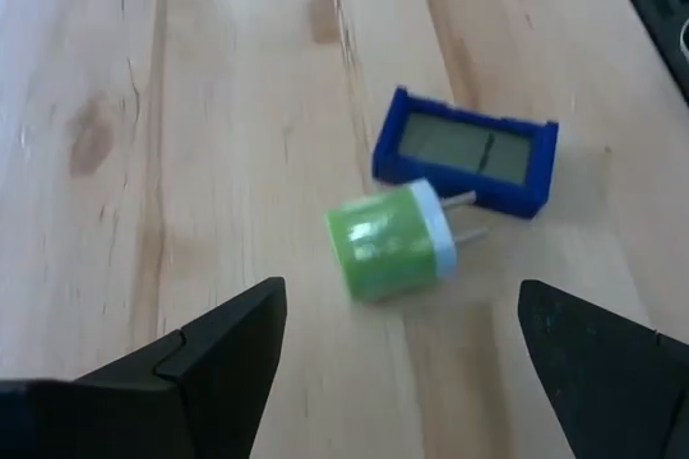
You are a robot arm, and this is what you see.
If the two vertical halves of the frame changed places, would the boxy blue clock at (465, 148) be found to the right of the centre line?
no
If this photo were flipped top-to-bottom, on which side of centre would the boxy blue clock at (465, 148) be: right or left?
right
